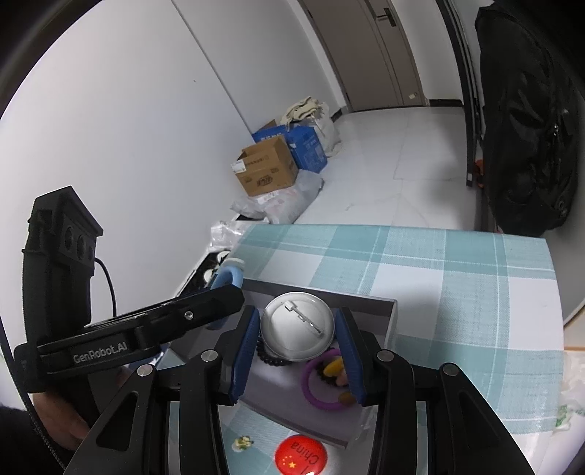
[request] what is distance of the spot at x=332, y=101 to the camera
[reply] 188.5 cm
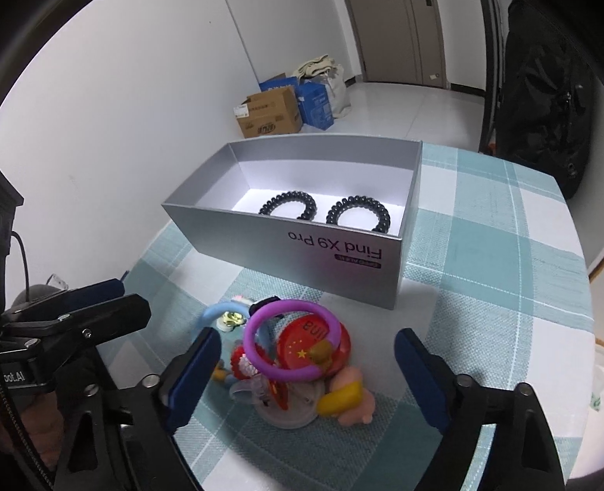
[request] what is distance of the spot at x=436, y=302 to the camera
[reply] 12.7 cm
